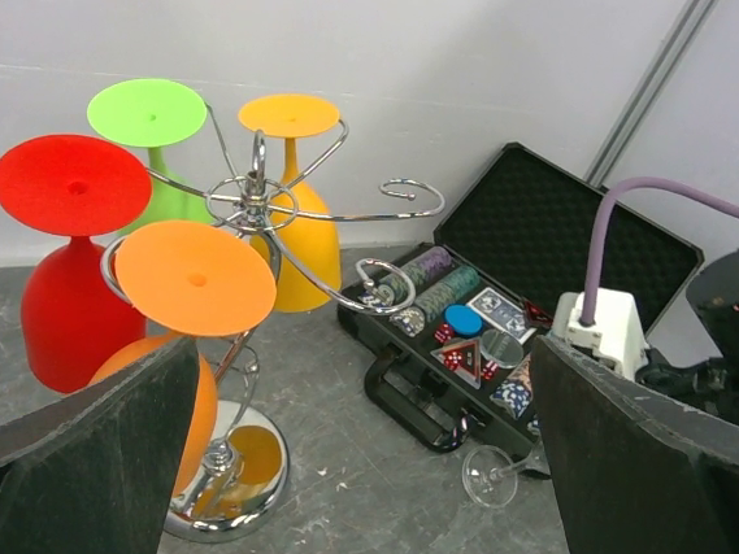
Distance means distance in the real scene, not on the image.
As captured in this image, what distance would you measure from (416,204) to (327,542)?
54.9 cm

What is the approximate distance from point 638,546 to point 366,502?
516 millimetres

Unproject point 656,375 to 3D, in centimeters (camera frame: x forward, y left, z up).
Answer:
(36.5, -18.9, -6.5)

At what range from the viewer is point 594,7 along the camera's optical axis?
2.574ft

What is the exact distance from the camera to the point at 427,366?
66.3cm

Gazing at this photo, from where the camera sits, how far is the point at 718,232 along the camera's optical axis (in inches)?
33.04

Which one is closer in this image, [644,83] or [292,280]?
[292,280]

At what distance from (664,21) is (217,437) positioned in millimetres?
863

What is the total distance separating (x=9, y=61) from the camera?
0.566m

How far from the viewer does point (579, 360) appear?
0.403ft

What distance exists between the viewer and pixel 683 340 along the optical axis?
887mm

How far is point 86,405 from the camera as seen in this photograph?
0.098 meters

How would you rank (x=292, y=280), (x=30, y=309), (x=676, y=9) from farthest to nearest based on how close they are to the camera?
(x=676, y=9)
(x=292, y=280)
(x=30, y=309)

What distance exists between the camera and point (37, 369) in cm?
38.1

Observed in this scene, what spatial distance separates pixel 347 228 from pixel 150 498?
781mm

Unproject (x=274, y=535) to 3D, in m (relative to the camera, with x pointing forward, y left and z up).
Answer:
(0.521, 0.088, -0.242)

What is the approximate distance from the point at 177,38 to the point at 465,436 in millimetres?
545

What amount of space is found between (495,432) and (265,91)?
1.610ft

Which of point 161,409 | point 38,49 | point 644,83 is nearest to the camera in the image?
point 161,409

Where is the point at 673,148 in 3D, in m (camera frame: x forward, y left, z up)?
(0.893, -0.488, 0.206)

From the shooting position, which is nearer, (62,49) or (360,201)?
(62,49)

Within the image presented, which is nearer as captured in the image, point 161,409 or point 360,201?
point 161,409

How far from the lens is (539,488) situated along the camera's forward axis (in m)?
0.636
